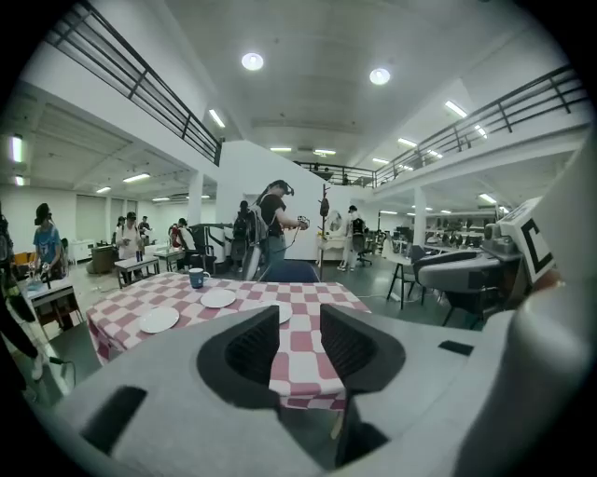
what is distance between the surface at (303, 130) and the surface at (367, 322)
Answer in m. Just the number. 6.67
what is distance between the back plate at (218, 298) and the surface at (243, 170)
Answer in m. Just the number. 3.97
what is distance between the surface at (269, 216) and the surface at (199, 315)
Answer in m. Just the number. 1.24
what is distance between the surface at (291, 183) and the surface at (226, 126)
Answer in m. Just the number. 3.54
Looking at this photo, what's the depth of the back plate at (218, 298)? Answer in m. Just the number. 0.54
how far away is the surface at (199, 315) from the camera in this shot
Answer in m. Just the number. 0.42
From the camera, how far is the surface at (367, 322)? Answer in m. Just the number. 0.07
